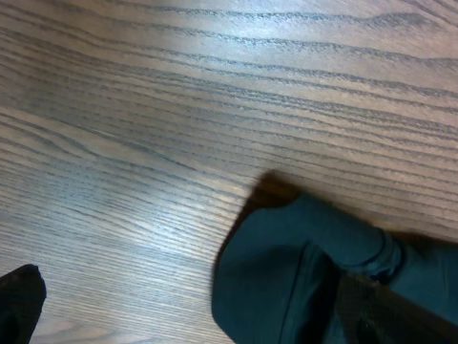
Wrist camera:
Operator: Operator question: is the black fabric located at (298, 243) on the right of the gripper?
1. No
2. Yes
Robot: 2
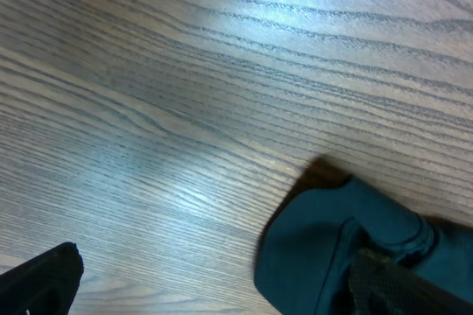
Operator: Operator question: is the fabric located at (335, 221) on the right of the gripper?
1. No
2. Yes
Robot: 2
